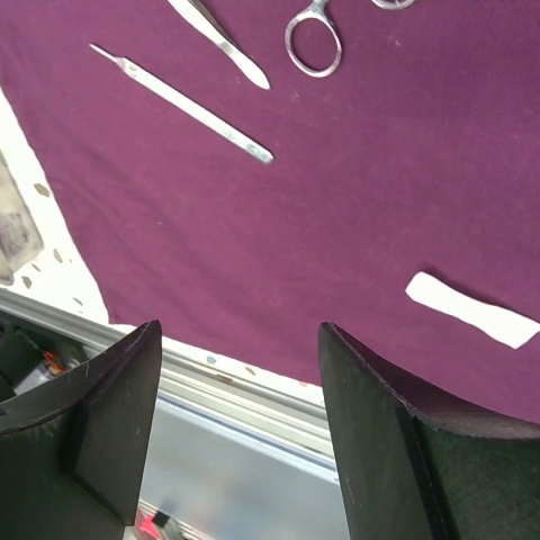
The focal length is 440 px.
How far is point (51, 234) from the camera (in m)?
0.42
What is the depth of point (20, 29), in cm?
27.3
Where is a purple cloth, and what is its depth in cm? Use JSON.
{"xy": [440, 158], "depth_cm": 20.6}
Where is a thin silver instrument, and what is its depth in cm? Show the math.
Position in the image: (129, 68)
Endpoints: (91, 44), (272, 160)
Size in the image = sqrt((272 - 91)^2 + (160 - 44)^2) = 215 px
Real size ≈ 12.6 cm
Distance from the camera = focal length * real size / size in the image = 440 * 12.6 / 215 = 25.8 cm
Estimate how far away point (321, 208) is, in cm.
25.4
